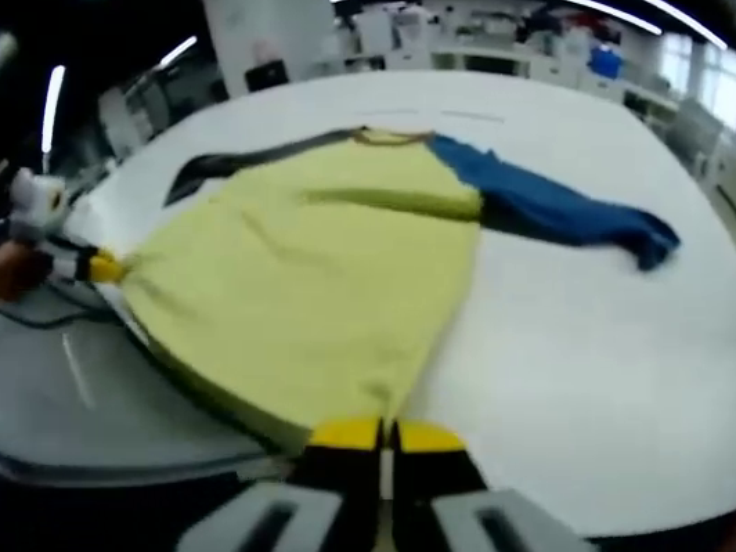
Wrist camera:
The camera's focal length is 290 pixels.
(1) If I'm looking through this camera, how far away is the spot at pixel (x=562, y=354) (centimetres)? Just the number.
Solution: 15.2
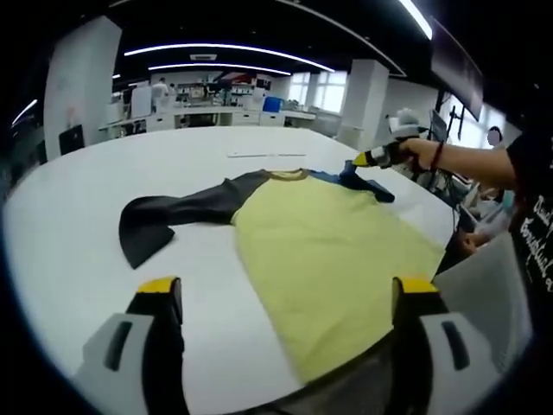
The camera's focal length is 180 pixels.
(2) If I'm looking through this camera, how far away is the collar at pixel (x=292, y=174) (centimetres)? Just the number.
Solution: 49.5
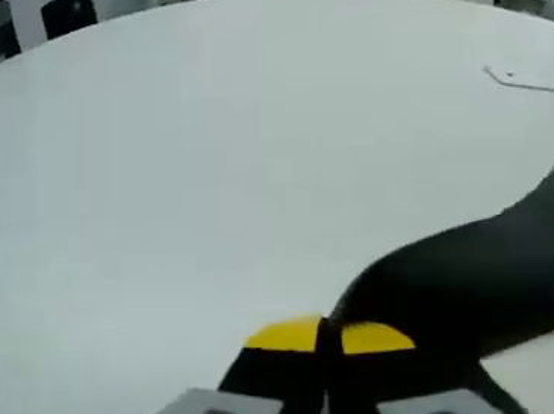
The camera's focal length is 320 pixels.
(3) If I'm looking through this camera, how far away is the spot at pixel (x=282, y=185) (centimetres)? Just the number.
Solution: 21.8
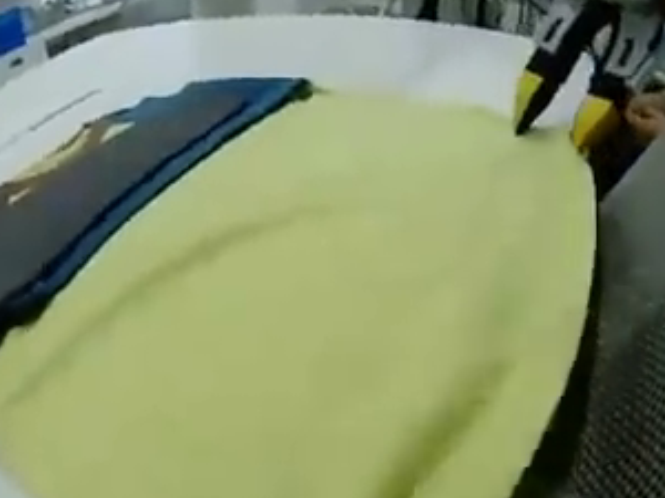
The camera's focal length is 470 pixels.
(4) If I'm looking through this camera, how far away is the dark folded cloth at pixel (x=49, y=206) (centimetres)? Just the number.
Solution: 28.7
